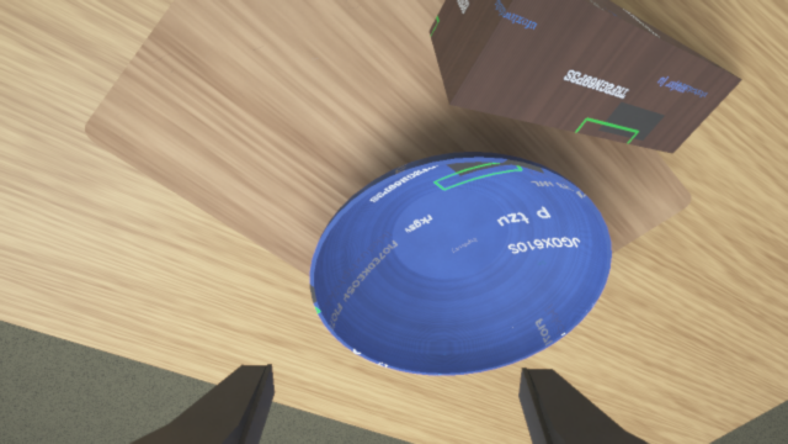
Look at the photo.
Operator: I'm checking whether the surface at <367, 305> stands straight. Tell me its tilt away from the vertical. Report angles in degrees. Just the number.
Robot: 50
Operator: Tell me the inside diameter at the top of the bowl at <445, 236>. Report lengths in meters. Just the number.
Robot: 0.184
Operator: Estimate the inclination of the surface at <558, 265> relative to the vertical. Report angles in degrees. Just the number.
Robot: 51
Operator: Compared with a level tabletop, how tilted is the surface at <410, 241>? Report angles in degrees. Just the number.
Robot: 0
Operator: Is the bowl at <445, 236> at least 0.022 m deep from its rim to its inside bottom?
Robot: yes
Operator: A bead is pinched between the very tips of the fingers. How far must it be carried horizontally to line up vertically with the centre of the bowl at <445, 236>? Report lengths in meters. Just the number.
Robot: 0.131
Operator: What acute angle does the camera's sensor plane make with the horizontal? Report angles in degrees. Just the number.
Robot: 39
